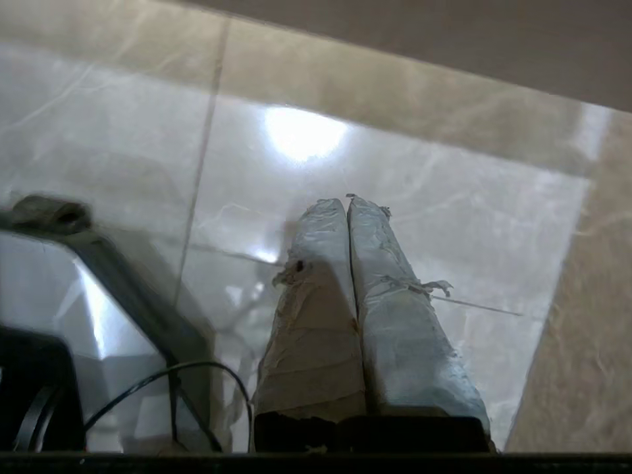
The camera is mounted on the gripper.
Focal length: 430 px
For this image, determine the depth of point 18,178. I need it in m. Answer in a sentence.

Point 18,178 sits 0.605 m from the camera.

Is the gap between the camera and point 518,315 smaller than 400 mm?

No

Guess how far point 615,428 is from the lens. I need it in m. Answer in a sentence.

Seen from the camera, point 615,428 lies at a depth of 0.498 m.

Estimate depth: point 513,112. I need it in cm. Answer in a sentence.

In this image, the depth of point 513,112 is roughly 61.5 cm.

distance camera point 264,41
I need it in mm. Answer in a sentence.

The depth of point 264,41 is 590 mm.

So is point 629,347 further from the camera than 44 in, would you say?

No

